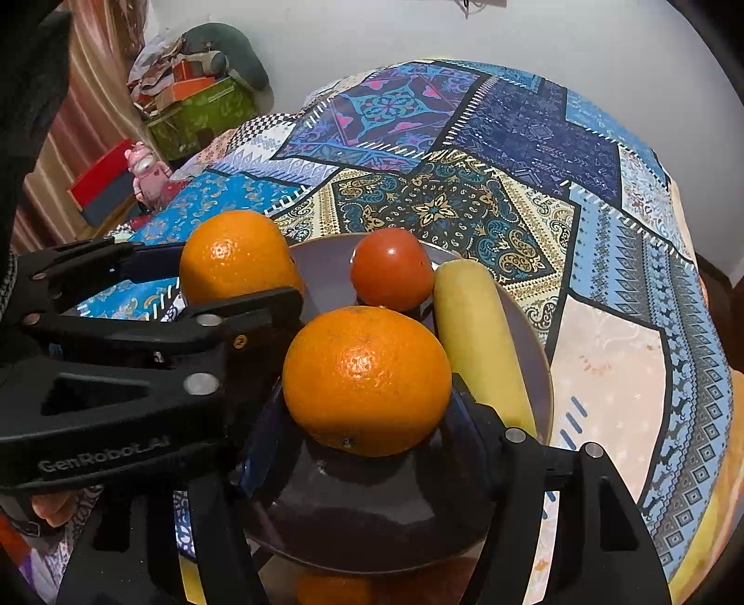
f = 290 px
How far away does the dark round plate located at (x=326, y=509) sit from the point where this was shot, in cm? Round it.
Roughly 10 cm.
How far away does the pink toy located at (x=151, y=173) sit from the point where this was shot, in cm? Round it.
Roughly 61 cm.
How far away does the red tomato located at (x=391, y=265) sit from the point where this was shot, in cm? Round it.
Roughly 14 cm.
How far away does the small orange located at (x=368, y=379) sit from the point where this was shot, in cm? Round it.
Roughly 9 cm.
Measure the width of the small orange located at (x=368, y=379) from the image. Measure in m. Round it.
Somewhere near 0.06 m.
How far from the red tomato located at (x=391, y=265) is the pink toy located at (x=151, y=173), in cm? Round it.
That's roughly 89 cm.
